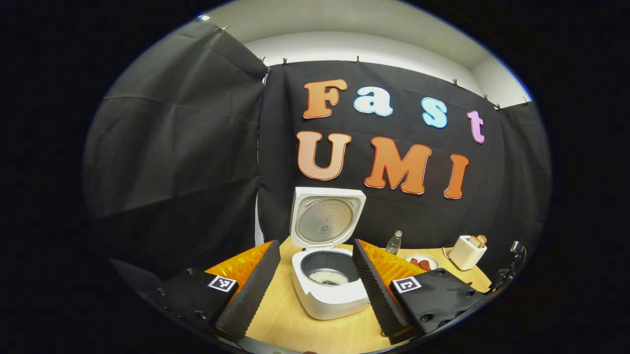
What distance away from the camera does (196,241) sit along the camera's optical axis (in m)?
0.527

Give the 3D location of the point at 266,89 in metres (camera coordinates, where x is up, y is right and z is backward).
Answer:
(0.746, -0.350, -0.949)

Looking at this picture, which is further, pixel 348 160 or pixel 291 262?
pixel 348 160

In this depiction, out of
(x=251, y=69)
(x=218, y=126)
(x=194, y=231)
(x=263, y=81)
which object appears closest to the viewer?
(x=194, y=231)

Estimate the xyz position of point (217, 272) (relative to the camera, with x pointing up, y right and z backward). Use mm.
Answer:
(-74, -67, -75)

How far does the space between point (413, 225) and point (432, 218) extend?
0.132 metres

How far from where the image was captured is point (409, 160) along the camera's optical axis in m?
0.725

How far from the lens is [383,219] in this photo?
2.600ft

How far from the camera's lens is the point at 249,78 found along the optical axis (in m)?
0.773

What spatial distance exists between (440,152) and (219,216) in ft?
4.126

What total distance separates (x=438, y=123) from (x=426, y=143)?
0.170 metres

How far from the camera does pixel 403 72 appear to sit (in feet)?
2.099

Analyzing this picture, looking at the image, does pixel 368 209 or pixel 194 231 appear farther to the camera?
pixel 368 209

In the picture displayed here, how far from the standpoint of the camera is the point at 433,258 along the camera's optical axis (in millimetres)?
559

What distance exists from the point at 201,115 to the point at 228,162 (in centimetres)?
31.9

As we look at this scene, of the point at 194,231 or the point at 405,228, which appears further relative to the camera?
the point at 405,228

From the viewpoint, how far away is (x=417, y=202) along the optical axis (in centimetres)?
72.9

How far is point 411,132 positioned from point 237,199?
1070mm

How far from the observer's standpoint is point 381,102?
73.0cm

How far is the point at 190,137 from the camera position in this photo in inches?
19.18

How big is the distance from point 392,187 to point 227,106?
3.317 feet

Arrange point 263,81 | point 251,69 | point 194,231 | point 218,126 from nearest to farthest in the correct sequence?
point 194,231, point 218,126, point 251,69, point 263,81

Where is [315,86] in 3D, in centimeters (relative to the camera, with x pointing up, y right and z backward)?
(65.8, 1.4, -83.4)
